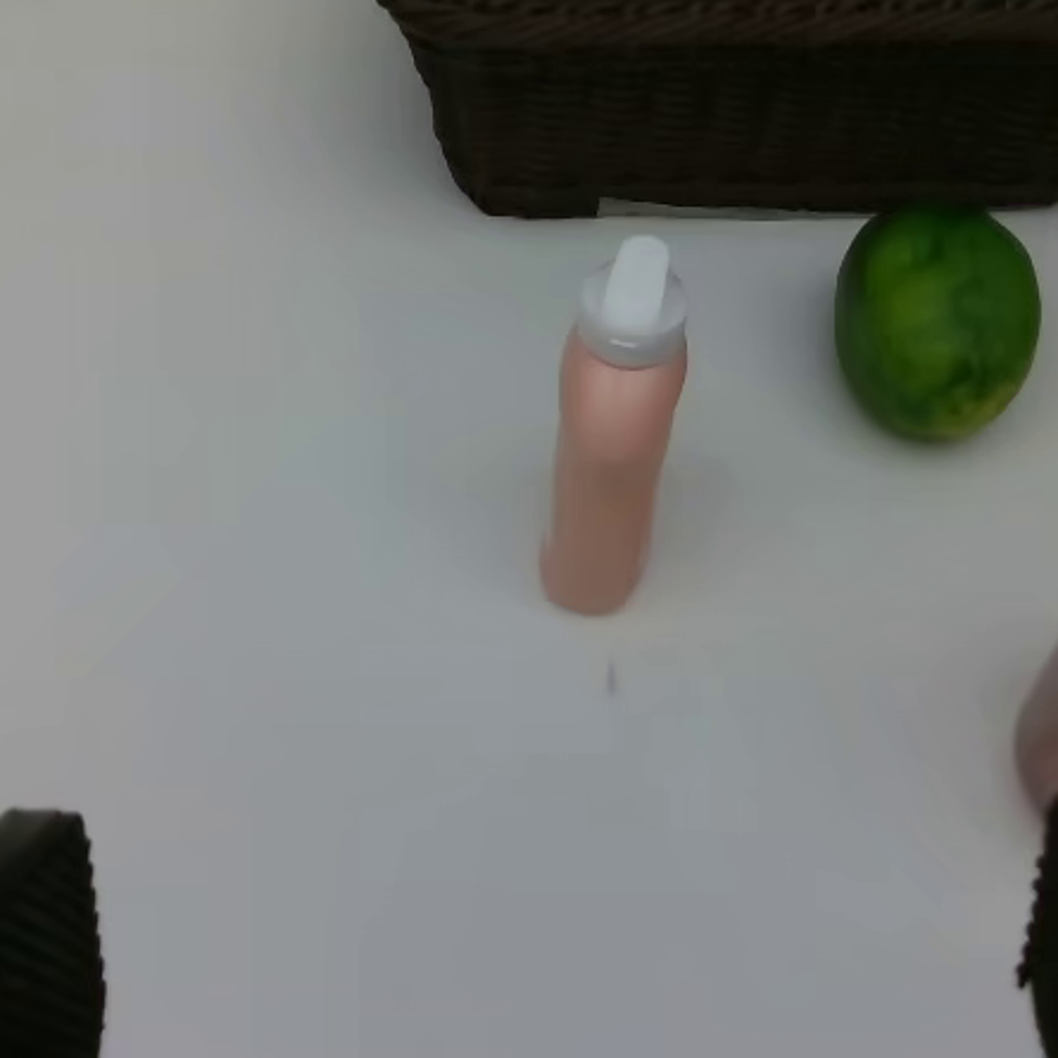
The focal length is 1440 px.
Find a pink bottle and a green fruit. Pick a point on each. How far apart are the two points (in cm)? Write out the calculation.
Pink bottle: pixel (612, 441), depth ≈ 36.7 cm
Green fruit: pixel (937, 322), depth ≈ 44.2 cm
Offset in the image plane ≈ 11.1 cm
Depth offset = 44.2 - 36.7 = 7.5 cm
Straight-line distance = √(offset in the image plane² + depth offset²) = √(11.1² + 7.5²) = 13.4 cm
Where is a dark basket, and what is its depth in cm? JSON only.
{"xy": [797, 60], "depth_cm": 47.1}
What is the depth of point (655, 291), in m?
0.35
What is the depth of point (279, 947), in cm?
37.0
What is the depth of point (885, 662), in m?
0.43
